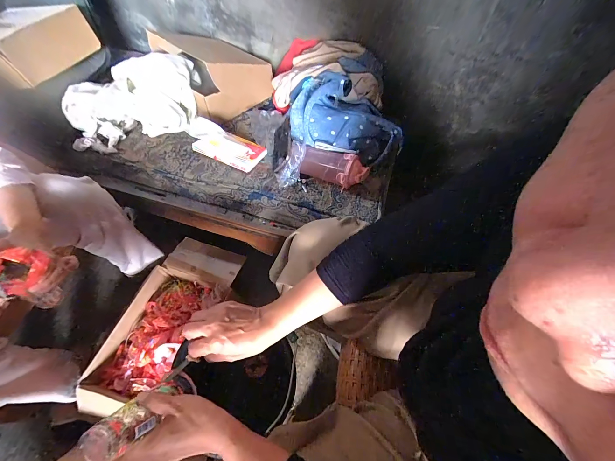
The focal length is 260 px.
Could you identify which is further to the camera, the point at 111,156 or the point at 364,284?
the point at 111,156

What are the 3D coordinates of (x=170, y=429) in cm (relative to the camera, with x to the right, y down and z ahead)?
(-16.3, 23.7, 30.8)

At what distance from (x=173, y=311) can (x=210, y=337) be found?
0.473 meters

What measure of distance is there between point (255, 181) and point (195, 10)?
0.602 meters

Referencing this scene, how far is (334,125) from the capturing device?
0.674m

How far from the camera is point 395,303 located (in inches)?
16.54

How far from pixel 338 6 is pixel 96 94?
64.1 cm

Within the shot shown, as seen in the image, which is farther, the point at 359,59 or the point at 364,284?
the point at 359,59

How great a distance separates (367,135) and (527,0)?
1.492 feet

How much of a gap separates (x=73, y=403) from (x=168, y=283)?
0.349 meters

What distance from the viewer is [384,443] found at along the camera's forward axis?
1.179ft

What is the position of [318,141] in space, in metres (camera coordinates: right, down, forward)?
(0.029, -0.232, 0.675)

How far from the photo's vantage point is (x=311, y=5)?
26.07 inches

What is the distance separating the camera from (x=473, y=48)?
0.693m

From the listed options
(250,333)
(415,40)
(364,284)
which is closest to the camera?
(250,333)

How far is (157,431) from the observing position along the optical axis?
0.306 metres

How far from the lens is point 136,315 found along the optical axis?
0.750 metres

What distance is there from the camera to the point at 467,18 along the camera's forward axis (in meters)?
0.670

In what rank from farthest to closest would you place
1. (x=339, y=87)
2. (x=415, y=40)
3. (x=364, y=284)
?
(x=415, y=40)
(x=339, y=87)
(x=364, y=284)

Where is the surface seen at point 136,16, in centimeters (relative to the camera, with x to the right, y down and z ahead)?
(-57.4, -71.6, 86.7)

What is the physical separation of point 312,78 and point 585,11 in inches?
25.30

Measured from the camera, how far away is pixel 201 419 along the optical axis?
31.6 cm

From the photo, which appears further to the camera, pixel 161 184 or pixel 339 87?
pixel 161 184
